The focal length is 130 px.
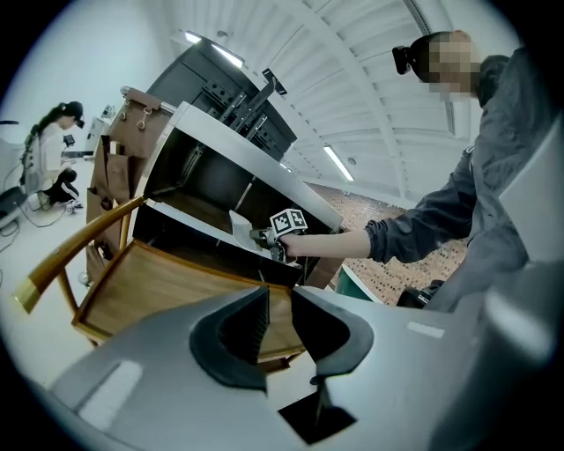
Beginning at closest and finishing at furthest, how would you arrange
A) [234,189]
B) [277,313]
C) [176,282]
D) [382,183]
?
1. [176,282]
2. [277,313]
3. [234,189]
4. [382,183]

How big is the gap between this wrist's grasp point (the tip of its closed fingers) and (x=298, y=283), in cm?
60.5

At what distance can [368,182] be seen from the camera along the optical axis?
3.67m

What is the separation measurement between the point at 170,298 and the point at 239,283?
0.26m

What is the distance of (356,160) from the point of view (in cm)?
320.3

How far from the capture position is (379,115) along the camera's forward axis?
160.6cm

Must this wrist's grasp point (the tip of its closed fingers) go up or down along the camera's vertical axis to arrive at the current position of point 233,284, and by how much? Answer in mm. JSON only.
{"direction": "down", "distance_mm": 169}

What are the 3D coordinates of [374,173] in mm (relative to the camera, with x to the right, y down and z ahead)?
(2558, -1423, 3116)

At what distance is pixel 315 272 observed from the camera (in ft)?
2.36

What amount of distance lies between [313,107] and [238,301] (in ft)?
11.83

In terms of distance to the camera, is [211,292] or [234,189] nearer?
[211,292]

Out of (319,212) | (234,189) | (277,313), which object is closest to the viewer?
(277,313)

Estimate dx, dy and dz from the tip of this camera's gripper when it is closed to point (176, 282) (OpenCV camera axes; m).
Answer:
(-0.302, 0.108, 0.185)

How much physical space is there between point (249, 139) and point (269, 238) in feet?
2.61

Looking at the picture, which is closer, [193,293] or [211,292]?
[193,293]

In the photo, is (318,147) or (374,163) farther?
(318,147)

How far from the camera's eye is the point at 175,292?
26.7 cm

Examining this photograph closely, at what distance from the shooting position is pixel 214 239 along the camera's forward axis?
850mm

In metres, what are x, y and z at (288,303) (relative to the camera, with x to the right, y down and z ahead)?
(0.026, 0.340, 0.520)

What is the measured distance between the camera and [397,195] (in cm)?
315.8

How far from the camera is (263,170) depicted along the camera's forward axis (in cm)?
40.6

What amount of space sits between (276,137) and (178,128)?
0.99 meters

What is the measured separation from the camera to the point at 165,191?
449 millimetres

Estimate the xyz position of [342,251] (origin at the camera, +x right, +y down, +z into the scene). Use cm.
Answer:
(17.9, 8.1, 37.3)

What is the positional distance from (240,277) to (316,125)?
12.529 ft

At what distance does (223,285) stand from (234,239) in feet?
0.58

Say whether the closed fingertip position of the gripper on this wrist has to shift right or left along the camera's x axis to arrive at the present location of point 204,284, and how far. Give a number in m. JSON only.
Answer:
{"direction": "left", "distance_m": 0.252}
